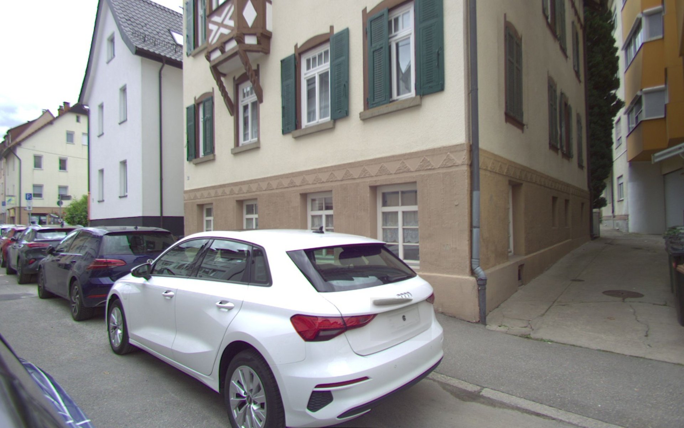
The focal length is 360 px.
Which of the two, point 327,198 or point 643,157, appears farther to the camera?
point 643,157

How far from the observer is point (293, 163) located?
7677mm

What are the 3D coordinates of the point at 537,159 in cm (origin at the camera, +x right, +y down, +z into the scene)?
(459, -117, 813)

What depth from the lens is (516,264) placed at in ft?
21.3

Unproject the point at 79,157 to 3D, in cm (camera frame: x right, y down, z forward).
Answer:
(-2882, -601, 3980)

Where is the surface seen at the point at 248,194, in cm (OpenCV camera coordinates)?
(-219, -43, 881)

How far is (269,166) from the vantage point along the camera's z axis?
826cm

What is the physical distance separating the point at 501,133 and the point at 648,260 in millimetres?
5888

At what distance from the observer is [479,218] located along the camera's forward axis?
5102mm

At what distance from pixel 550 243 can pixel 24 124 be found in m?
61.8

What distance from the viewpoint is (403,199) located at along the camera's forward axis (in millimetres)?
6245

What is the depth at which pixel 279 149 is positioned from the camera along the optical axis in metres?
8.00

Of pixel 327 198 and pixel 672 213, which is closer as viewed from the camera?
pixel 327 198

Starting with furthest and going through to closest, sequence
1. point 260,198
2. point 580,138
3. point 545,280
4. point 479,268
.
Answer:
point 580,138 → point 260,198 → point 545,280 → point 479,268

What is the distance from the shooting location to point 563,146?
10132 mm

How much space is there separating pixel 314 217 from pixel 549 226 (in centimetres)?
587

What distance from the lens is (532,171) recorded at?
25.3 ft

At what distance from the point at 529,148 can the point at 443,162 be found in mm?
3464

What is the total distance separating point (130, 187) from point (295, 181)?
957 cm

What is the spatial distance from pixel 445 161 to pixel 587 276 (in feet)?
15.8

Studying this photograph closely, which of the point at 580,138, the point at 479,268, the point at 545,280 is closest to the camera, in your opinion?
the point at 479,268

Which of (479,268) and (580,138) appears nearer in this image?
(479,268)

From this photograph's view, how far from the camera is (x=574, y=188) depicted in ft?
37.4
